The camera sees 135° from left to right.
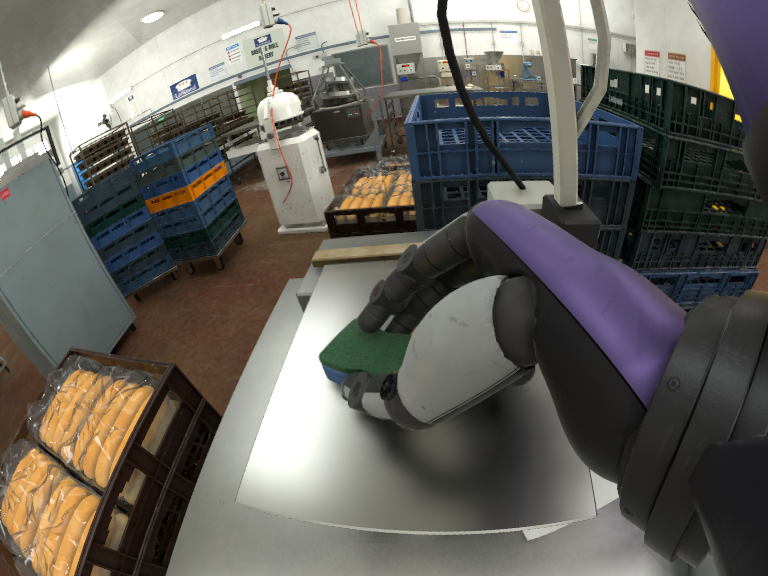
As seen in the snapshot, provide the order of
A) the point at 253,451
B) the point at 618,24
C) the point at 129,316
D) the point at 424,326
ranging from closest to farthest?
the point at 424,326, the point at 253,451, the point at 129,316, the point at 618,24

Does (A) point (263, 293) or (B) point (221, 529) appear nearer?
(B) point (221, 529)

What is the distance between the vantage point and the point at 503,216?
0.162m

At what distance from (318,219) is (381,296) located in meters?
2.700

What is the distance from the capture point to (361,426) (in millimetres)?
263

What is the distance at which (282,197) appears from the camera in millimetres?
2766

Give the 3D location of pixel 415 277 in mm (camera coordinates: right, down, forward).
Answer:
(26, -9, 268)

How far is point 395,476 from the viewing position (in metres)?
0.222

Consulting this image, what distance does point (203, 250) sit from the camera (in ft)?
8.129

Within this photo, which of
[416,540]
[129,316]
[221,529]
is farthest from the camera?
[129,316]

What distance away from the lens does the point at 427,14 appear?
535.3 centimetres

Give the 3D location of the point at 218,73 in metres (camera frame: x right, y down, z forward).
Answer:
(-4.345, -5.631, 6.455)

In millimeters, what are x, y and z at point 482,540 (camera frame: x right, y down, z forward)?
(115, 295, 287)

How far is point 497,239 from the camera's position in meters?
0.155

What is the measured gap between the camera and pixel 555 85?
0.919 feet

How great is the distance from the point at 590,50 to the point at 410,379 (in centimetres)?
898.3

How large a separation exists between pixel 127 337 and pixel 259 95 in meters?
8.501

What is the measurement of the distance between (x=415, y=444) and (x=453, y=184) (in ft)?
1.821

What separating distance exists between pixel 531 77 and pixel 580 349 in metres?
8.328

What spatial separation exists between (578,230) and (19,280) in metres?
2.640

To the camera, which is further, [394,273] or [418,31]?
[418,31]

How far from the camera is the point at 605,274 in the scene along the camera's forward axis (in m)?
0.093

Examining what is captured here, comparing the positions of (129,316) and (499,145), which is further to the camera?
(129,316)
